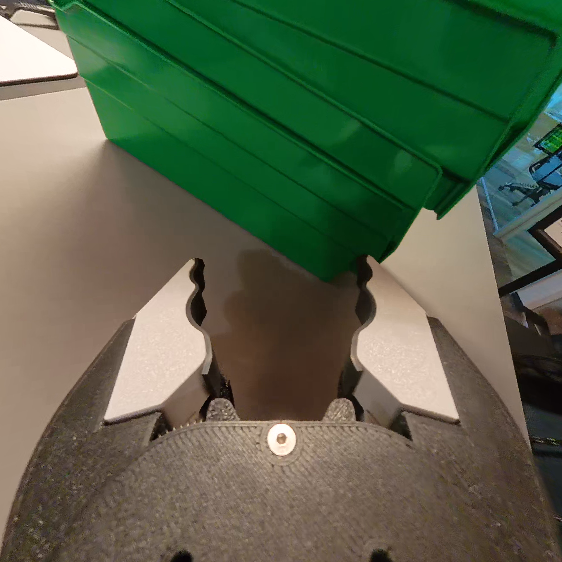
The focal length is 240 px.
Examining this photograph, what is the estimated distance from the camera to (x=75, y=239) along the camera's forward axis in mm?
170

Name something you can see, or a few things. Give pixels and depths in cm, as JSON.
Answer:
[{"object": "white board", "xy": [27, 61], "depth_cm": 25.7}, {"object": "chair", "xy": [535, 182], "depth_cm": 377.1}]

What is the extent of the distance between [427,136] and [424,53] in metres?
0.030

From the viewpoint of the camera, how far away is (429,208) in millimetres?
139

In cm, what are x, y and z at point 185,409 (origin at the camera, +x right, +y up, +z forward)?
(-2.7, -3.6, 6.7)

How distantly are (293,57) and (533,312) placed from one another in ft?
8.901

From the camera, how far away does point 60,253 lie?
16.1 centimetres

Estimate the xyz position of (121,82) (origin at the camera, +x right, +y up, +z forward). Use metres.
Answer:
(-0.119, 0.148, 0.176)

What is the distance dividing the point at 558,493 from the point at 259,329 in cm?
36.0

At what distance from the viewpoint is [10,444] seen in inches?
4.24

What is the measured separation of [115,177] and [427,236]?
1.254ft

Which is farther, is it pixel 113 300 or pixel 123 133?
pixel 123 133

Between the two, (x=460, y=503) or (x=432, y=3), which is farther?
(x=432, y=3)

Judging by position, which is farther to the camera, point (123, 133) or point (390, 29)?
point (123, 133)

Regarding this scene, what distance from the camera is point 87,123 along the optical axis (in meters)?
0.240

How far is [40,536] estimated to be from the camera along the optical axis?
0.041 metres

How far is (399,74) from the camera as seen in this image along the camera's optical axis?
0.098 meters

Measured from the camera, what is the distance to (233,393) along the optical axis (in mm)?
149
